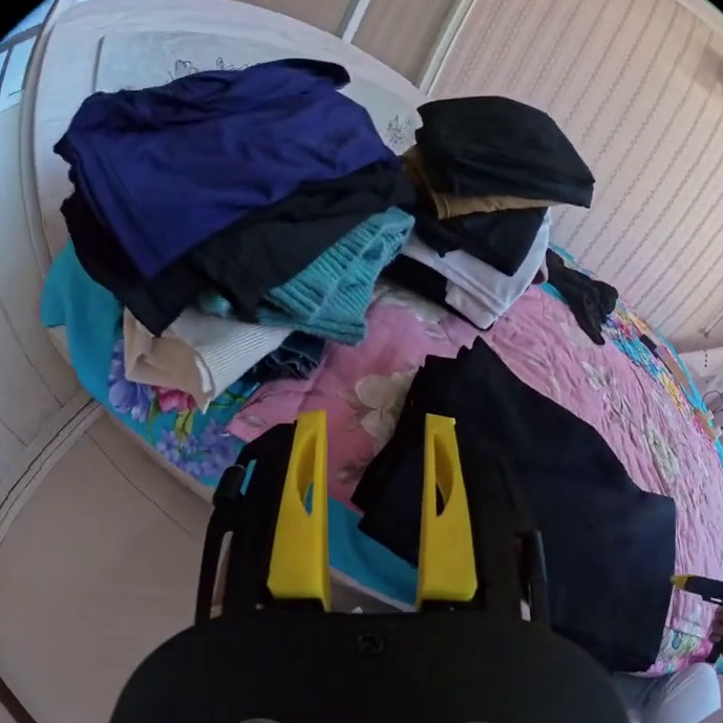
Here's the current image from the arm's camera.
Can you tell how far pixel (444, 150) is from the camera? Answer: Approximately 15 inches.
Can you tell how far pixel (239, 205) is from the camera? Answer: Approximately 8 inches.
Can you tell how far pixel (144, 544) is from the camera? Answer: Approximately 24 inches.
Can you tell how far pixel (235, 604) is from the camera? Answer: Approximately 2 inches.
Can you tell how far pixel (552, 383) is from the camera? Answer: Approximately 19 inches.
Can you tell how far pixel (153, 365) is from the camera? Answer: Approximately 12 inches.
